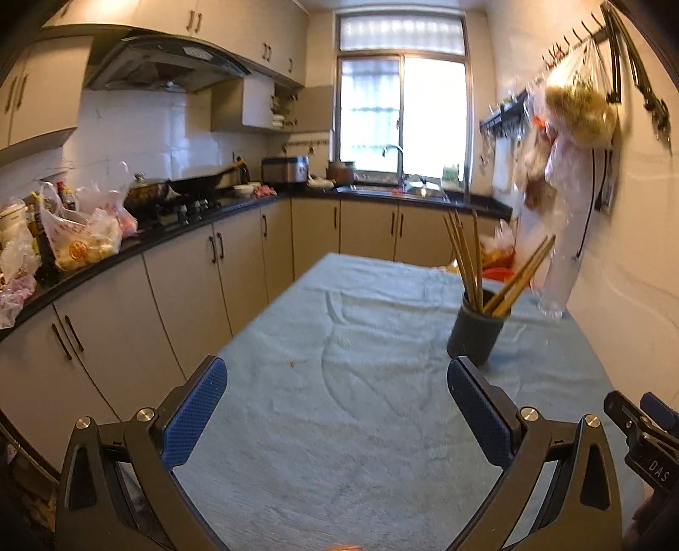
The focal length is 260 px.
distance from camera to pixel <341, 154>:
2.14 m.
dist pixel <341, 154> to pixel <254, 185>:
0.89 m.
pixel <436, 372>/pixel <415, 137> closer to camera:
Pixel <436, 372>.
